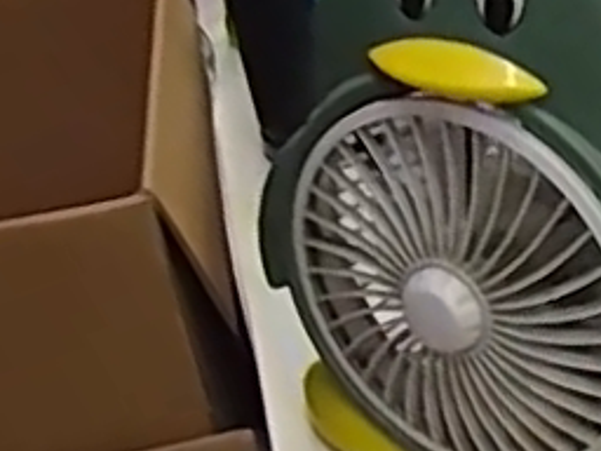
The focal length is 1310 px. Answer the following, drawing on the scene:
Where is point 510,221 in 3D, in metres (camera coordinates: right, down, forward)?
(0.086, -0.001, 0.529)

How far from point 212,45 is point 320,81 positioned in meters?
0.562

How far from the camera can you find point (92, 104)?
4.021ft

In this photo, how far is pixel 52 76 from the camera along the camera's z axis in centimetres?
121.9

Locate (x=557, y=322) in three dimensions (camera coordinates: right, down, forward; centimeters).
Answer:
(10.6, 4.0, 53.4)

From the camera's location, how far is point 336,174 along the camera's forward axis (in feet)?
1.946

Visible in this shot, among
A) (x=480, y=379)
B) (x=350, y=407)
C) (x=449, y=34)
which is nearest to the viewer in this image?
(x=449, y=34)

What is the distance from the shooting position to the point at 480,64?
51.6 cm

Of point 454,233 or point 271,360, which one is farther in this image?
point 271,360

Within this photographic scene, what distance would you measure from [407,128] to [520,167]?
55 mm

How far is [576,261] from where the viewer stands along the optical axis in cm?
51.9

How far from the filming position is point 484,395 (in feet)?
1.897

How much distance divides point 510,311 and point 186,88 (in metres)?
0.640

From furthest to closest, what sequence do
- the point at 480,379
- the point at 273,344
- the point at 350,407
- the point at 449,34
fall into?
the point at 273,344 > the point at 350,407 > the point at 480,379 > the point at 449,34

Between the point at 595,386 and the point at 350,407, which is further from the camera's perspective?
the point at 350,407

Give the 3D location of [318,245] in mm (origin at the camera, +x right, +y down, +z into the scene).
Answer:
(8, 9, 618)

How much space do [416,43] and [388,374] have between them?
0.570 feet

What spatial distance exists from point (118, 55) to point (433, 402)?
26.74 inches

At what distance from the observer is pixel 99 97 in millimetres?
1223

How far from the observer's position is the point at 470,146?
20.79 inches

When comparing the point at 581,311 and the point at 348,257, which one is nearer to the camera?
the point at 581,311

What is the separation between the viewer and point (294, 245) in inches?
24.86

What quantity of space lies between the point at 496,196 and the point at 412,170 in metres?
0.046
